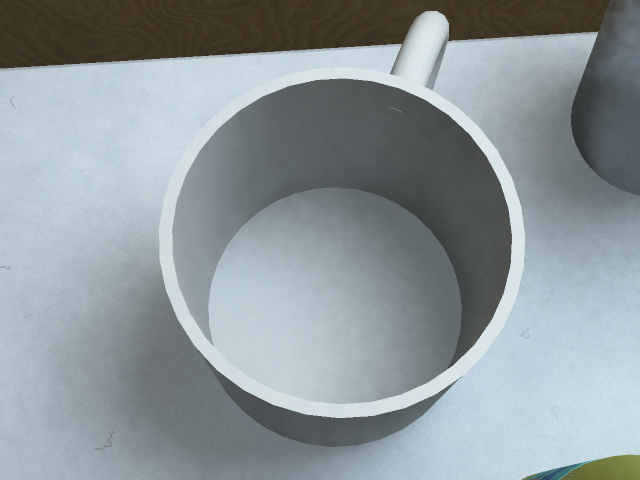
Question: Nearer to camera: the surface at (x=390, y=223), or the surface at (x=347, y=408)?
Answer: The surface at (x=347, y=408)

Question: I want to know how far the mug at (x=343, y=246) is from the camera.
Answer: Approx. 29.7 cm

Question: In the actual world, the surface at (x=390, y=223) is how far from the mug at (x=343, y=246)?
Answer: Approx. 1.7 cm

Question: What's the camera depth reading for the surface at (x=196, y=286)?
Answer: Approx. 26.1 cm

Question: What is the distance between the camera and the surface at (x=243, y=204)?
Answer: Approx. 28.2 cm

